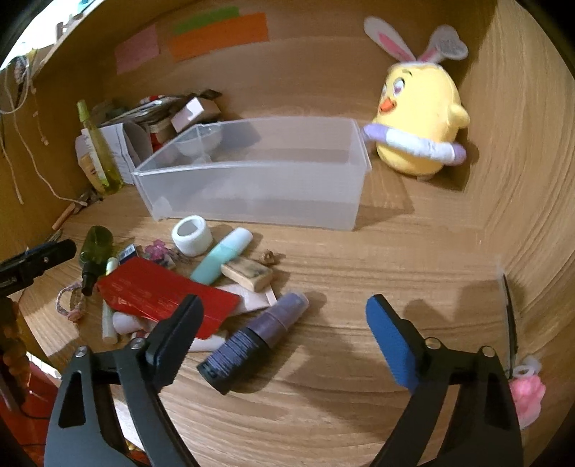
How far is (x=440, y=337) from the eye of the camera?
0.423 feet

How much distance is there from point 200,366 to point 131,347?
64mm

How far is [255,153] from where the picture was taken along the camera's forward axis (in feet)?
1.105

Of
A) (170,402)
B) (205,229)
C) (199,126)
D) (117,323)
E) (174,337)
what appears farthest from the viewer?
(199,126)

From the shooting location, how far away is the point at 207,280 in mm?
180

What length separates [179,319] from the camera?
82 mm

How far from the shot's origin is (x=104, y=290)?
14.0cm

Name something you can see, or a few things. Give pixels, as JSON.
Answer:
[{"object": "clear bin", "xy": [252, 172]}]

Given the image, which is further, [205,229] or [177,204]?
[177,204]

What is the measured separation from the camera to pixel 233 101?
37.2 centimetres

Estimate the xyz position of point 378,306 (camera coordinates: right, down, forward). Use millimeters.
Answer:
(46, 33, 96)

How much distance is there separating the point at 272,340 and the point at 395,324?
0.080 m

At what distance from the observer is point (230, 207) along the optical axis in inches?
9.00

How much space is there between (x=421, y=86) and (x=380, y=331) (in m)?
0.283

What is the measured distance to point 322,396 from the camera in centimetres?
11.5

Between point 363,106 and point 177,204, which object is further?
point 363,106

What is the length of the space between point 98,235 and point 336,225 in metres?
0.284

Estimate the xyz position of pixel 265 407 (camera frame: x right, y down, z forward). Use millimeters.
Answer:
(-12, 108, 113)
